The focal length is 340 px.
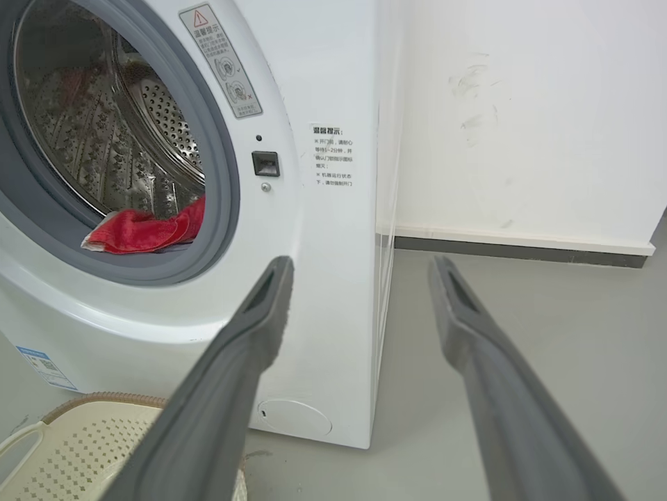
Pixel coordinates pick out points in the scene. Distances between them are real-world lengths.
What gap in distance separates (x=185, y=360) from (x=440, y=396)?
0.448m

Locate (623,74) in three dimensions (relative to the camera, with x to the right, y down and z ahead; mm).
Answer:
(596, -362, 638)

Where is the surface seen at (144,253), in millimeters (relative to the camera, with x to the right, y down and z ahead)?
(-256, 4, 476)

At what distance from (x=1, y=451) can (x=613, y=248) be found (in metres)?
1.247

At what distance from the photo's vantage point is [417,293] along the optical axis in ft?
2.826

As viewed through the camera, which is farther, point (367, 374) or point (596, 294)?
point (596, 294)

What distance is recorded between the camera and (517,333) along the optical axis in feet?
2.390

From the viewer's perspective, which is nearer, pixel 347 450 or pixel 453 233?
pixel 347 450

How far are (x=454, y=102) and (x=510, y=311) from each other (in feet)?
1.664

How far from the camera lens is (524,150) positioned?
778 millimetres

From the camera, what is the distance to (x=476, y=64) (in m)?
0.704

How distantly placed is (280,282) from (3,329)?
71.1 cm

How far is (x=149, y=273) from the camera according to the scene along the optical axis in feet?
1.399

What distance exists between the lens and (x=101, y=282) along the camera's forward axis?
0.464m

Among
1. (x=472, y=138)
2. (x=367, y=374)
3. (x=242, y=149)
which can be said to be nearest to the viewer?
(x=242, y=149)

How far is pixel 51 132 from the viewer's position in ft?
1.618

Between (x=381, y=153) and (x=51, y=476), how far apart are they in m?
0.623

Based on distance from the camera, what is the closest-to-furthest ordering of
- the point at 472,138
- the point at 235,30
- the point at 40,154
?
the point at 235,30, the point at 40,154, the point at 472,138

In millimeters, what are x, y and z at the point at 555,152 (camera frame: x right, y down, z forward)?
(522, -232, 761)

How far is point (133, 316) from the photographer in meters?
0.484

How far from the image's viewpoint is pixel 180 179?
67.2cm

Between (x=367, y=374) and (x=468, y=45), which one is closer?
(x=367, y=374)

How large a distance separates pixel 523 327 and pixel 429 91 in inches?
22.78
